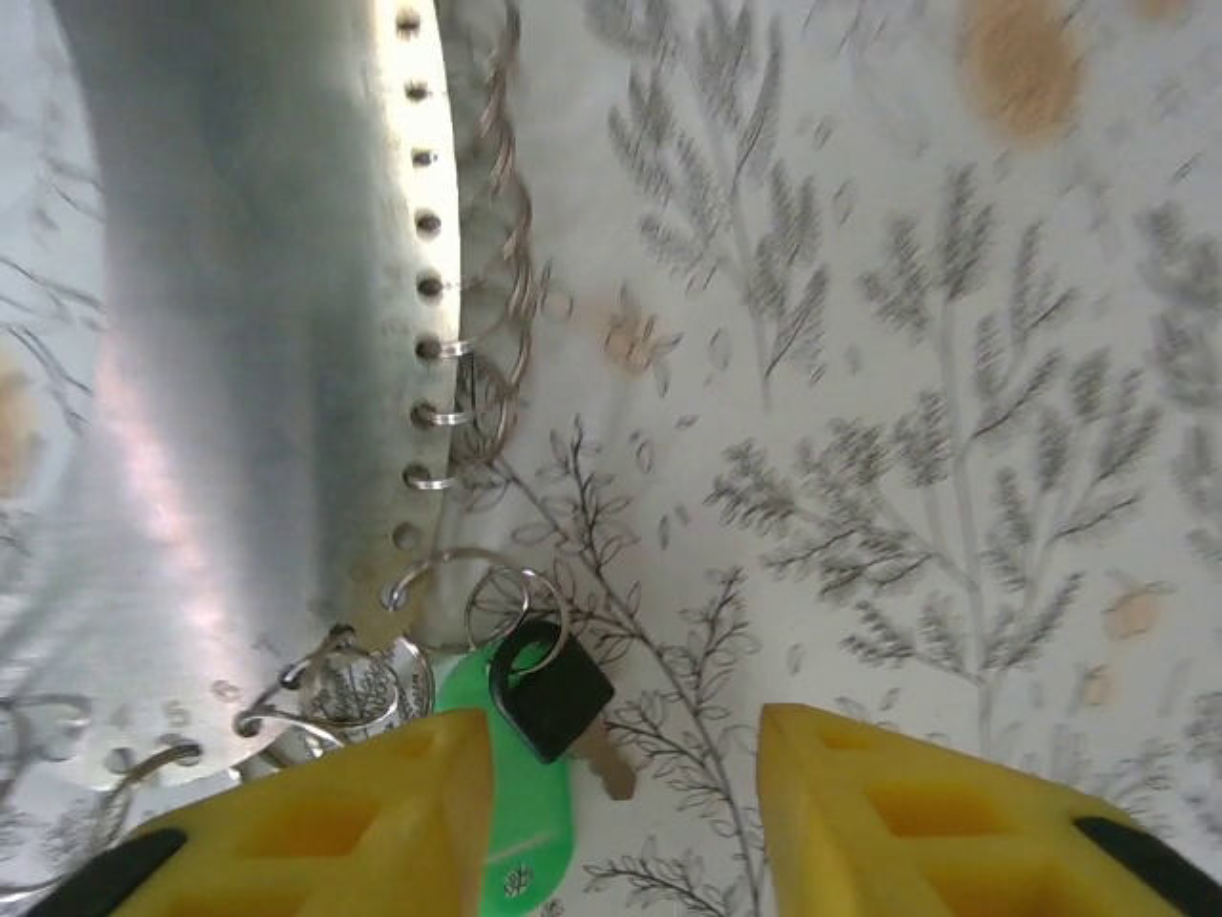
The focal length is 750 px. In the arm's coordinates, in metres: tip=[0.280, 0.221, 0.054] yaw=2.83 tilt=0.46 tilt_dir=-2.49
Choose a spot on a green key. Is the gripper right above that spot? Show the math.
Green key: pixel (512, 812)
Where the gripper would land: (567, 658)
Offset right in the image: about -0.010 m
Offset up in the image: about -0.025 m
Image right, in the arm's axes = (cos(yaw), sin(yaw)) = (cos(2.83), sin(2.83)) = (-0.952, 0.307)
Image up, in the arm's axes = (-sin(yaw), cos(yaw)) = (-0.307, -0.952)
Move = offset right * image right + offset up * image up = -0.010 * (-0.952, 0.307) + (-0.025) * (-0.307, -0.952) = (0.017, 0.021) m
Target = tip + move = (0.280, 0.221) + (0.017, 0.021) = (0.297, 0.242) m
Length of the move = sqrt(0.017^2 + 0.021^2) = 0.027 m
Lined up (within 0.02 m)? 0.027 >= 0.02, so no
